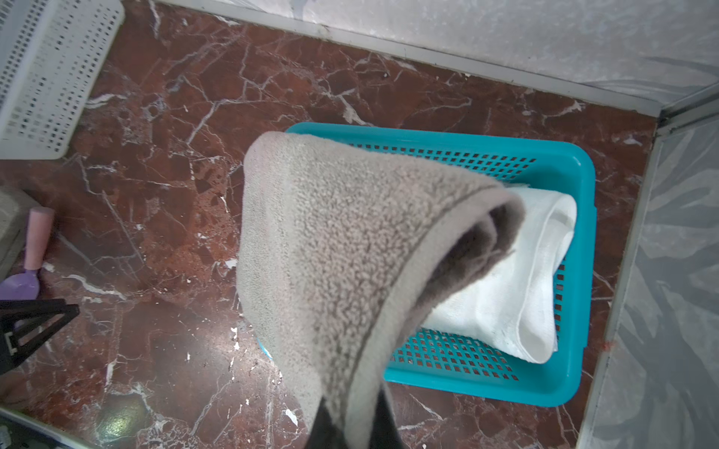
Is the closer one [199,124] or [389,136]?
[389,136]

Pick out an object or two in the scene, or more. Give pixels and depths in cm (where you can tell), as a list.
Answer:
- grey towel (330, 240)
- teal basket (486, 388): 27.4 cm
- rolled white towel (506, 280): 28.8 cm

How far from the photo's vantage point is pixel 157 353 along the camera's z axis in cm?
41.5

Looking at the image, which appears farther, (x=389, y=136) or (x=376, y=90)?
(x=376, y=90)

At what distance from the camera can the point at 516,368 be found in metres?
0.294

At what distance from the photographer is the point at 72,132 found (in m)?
0.433

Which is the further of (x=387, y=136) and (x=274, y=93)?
(x=274, y=93)

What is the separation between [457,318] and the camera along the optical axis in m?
0.319

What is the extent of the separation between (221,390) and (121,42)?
582 millimetres

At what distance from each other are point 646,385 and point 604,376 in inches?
1.81

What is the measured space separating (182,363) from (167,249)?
6.99 inches

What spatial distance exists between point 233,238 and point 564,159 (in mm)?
453

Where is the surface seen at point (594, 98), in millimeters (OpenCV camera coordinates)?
(359, -176, 372)

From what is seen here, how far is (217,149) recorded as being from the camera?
16.52 inches

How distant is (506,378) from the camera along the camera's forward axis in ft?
0.930

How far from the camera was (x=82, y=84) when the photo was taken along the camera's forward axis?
415 mm

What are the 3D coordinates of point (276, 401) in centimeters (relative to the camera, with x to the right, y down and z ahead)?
(-11.7, 25.7, 39.5)

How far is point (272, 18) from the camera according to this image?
1.409ft
